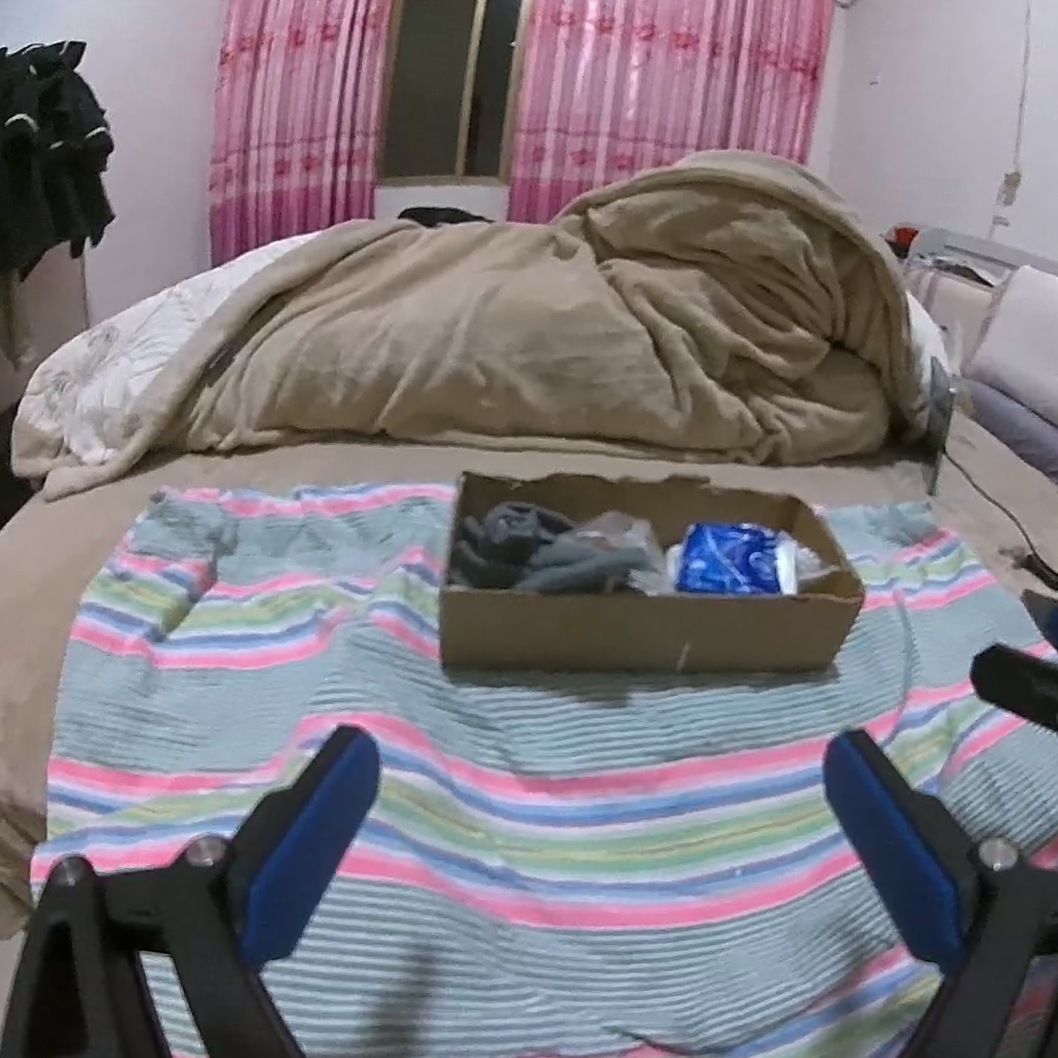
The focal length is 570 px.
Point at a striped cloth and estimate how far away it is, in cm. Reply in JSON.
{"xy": [556, 814], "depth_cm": 28.2}
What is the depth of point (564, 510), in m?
0.39
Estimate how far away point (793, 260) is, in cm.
55.7
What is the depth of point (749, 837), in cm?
28.5
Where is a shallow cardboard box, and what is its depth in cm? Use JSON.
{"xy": [647, 630], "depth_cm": 31.1}
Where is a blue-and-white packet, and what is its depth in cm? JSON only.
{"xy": [725, 557], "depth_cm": 33.3}
